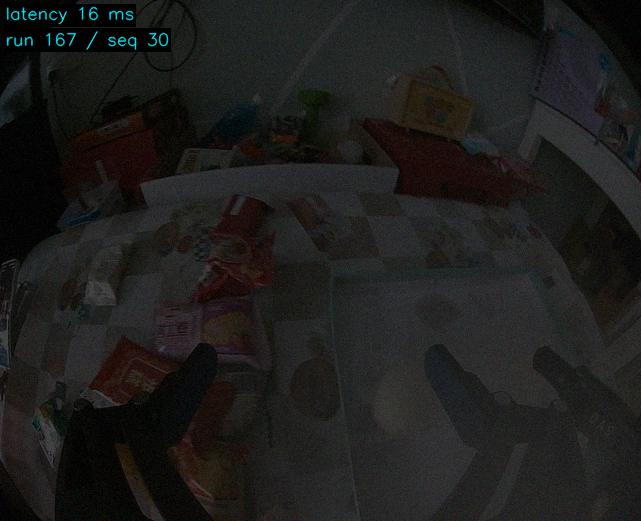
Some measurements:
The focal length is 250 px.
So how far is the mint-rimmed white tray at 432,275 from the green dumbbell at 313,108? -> Roughly 46.7 cm in a straight line.
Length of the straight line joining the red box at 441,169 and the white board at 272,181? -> Close to 32.1 cm.
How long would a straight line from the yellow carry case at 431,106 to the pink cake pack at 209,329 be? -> It's about 61.4 cm.
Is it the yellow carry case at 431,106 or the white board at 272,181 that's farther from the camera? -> That's the yellow carry case.
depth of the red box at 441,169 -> It's 40.5 cm away.
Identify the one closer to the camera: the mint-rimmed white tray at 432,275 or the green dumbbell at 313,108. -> I'd say the mint-rimmed white tray.
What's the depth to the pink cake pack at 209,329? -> About 16.8 cm from the camera.
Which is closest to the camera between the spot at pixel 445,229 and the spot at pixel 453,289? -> The spot at pixel 453,289 is nearer.
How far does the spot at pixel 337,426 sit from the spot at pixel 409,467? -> It comes to 6.9 cm.
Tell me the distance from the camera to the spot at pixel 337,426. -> Around 16.2 cm.
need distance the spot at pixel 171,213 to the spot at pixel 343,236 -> Just about 23.0 cm.
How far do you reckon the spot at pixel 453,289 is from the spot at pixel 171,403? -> approx 27.4 cm
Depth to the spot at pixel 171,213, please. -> 28.0 cm, roughly.
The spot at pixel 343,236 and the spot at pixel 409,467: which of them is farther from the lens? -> The spot at pixel 343,236, it's more distant.
